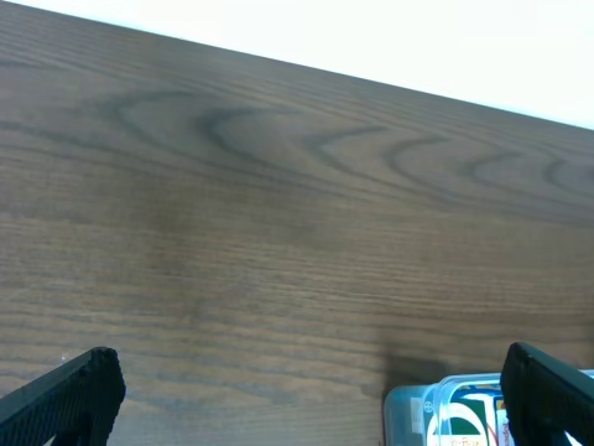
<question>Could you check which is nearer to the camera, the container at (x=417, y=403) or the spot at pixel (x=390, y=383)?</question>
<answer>container at (x=417, y=403)</answer>
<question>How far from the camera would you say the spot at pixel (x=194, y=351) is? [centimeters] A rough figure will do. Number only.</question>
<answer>32</answer>
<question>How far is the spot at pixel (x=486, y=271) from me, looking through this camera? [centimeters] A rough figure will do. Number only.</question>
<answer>44</answer>
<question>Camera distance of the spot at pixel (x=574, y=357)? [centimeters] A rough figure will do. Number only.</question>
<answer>43</answer>
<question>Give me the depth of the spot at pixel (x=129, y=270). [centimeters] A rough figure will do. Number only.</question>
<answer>33</answer>
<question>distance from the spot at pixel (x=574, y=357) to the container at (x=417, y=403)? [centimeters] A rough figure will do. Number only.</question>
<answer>25</answer>
